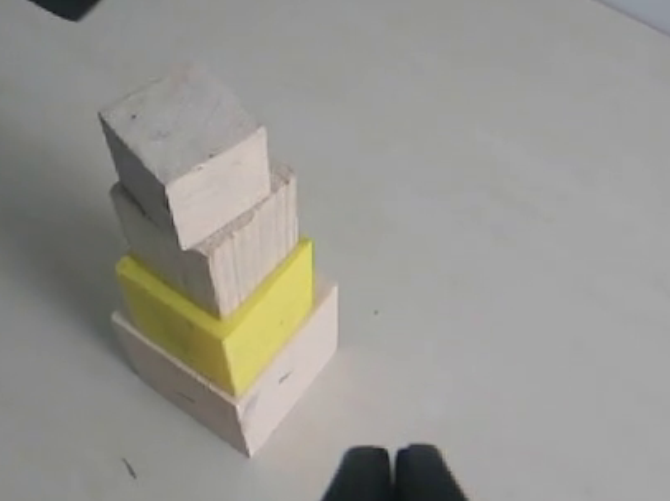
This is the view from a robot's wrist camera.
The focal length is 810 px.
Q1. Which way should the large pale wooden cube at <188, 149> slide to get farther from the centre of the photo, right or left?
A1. left

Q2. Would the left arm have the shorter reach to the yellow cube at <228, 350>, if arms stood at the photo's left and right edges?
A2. yes

